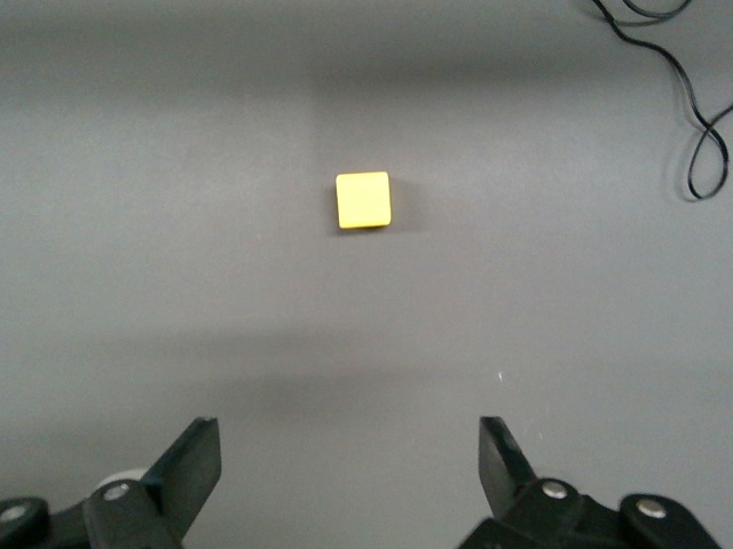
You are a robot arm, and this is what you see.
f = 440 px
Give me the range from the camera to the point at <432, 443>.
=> About 50.3 centimetres from the camera.
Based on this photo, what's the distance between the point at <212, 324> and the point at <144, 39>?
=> Roughly 31.3 centimetres.
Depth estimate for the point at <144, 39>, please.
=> Maybe 46.5 centimetres.
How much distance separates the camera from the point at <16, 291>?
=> Roughly 50.8 centimetres.
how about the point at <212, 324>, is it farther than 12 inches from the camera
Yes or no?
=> Yes.
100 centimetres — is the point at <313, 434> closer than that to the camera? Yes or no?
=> Yes.
